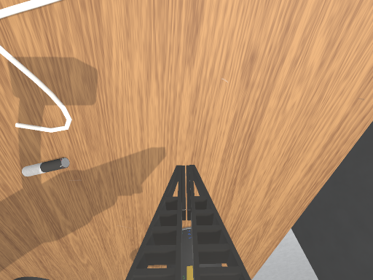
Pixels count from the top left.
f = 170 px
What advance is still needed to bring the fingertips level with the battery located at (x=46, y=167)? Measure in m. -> 0.032
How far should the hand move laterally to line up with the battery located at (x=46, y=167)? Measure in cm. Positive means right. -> -13.4
